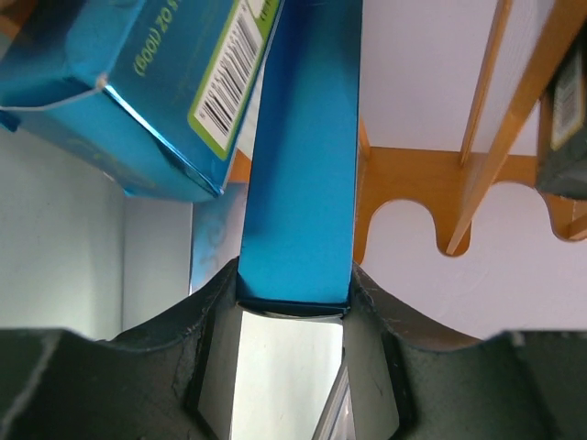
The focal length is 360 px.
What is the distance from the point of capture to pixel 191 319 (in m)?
0.084

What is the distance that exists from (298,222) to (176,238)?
0.183 feet

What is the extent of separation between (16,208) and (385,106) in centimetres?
49.6

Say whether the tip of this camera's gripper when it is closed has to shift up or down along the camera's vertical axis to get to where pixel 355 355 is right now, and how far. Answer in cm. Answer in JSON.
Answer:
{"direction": "down", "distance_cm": 2.4}

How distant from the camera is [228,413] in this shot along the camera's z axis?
113 mm

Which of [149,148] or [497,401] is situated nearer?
[497,401]

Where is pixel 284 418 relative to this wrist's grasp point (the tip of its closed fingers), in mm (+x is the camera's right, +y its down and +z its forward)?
(-12, 203, 252)

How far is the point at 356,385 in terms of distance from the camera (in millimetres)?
111

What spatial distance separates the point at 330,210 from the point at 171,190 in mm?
53

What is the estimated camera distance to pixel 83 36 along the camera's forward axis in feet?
0.249

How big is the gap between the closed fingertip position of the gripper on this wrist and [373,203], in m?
0.392

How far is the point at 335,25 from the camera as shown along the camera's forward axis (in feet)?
0.485

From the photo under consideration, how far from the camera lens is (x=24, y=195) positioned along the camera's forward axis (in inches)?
4.65

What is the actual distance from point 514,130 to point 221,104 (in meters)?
0.131

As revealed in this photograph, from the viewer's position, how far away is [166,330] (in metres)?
0.076

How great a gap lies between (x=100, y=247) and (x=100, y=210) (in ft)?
0.050

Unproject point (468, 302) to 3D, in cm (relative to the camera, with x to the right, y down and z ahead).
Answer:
(30.5, 14.1, 63.3)

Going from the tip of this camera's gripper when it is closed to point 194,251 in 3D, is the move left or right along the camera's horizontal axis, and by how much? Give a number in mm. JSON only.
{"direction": "left", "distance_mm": 42}

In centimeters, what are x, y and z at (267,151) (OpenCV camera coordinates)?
(-1.1, -2.7, 13.5)

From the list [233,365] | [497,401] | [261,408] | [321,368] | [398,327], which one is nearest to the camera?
[497,401]

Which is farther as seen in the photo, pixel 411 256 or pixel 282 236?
pixel 411 256

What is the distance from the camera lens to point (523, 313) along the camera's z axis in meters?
0.602

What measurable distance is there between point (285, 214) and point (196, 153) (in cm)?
4.1

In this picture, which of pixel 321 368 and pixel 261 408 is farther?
pixel 321 368

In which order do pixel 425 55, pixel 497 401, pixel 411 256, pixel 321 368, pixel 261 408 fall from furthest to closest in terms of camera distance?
pixel 411 256 → pixel 321 368 → pixel 425 55 → pixel 261 408 → pixel 497 401

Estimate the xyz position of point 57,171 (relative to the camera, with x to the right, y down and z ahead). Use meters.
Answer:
(-0.085, -0.018, 0.126)

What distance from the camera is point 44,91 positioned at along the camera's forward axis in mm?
76
